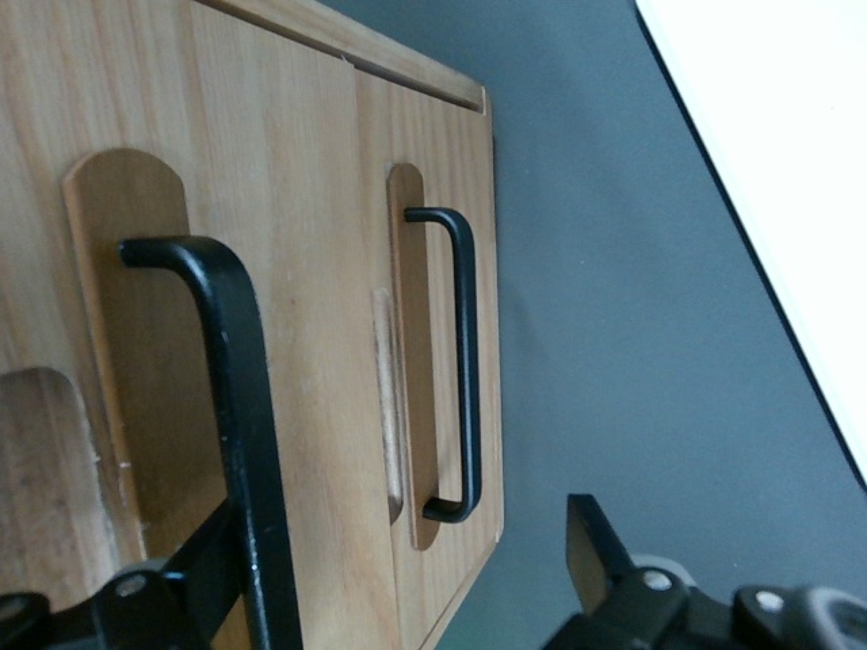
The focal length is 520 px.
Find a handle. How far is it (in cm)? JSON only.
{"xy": [206, 264], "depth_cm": 12.0}
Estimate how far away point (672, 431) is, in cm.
35.8
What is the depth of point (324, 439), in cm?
21.4
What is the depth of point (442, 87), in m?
0.30
